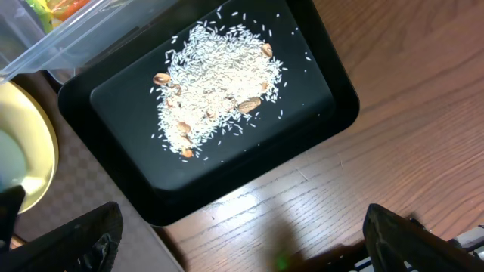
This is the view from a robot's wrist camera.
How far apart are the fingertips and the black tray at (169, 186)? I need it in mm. 240
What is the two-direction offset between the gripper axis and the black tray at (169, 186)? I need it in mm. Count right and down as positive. [-92, 119]
